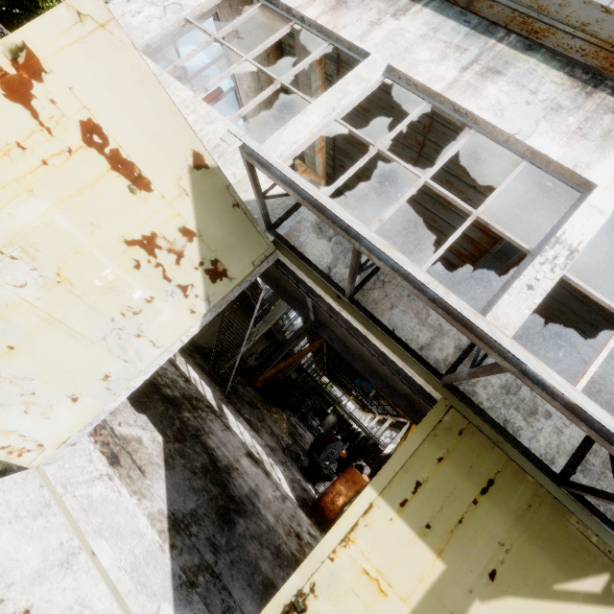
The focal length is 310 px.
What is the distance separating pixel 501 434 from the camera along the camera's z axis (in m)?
3.30

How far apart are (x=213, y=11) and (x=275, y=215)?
678cm

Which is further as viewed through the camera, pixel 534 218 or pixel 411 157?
pixel 411 157

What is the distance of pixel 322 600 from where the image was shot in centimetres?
301

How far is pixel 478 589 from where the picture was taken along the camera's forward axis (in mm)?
2959

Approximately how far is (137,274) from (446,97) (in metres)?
5.29

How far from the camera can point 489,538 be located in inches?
121

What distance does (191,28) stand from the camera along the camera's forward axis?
7301 millimetres

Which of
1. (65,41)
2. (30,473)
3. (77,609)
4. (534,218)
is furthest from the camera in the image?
(534,218)

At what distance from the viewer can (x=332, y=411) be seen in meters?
22.2

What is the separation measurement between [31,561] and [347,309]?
13.3 feet

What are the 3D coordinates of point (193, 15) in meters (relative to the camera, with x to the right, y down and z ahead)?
(-2.31, -5.92, 6.24)

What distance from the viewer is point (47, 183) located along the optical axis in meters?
2.71

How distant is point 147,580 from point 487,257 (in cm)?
1087

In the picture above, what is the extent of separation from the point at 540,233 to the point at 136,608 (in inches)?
405

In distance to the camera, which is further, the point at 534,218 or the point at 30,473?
the point at 534,218

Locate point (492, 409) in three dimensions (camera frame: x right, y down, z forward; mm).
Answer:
(2089, 1150, 3455)

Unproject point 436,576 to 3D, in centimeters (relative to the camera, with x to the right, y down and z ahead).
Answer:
(128, 264, 301)

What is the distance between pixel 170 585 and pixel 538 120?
817 centimetres

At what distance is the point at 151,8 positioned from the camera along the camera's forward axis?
6066 mm

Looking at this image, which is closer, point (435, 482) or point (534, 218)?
point (435, 482)

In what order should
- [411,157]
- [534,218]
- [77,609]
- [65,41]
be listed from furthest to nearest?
1. [411,157]
2. [534,218]
3. [77,609]
4. [65,41]

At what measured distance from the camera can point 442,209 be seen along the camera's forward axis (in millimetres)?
9602
